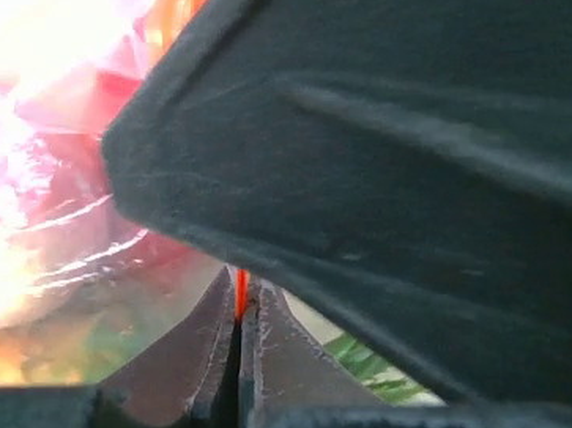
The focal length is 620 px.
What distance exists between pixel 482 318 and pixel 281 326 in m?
0.052

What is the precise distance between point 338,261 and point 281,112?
16 mm

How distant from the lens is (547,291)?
50mm

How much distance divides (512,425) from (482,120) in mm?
24

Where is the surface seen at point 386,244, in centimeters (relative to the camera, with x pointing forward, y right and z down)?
(5.7, 0.9, 0.3)

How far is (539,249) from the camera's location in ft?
0.159

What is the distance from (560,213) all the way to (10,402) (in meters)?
0.039

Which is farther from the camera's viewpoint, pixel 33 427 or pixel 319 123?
pixel 319 123

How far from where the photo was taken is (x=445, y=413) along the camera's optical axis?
3.4cm

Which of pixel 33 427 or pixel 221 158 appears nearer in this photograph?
pixel 33 427

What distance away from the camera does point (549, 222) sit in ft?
0.154

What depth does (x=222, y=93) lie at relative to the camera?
57 millimetres

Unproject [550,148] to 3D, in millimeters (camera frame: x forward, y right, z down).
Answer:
(45, 20, -5)

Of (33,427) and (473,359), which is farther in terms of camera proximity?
(473,359)

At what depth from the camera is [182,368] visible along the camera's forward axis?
85 mm

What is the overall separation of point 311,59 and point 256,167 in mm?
13

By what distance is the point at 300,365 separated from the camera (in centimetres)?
8.6

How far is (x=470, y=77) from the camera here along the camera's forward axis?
0.047m

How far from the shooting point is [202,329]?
101 mm

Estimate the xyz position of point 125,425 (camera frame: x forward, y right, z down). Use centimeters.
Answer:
(4.1, -1.0, 1.4)
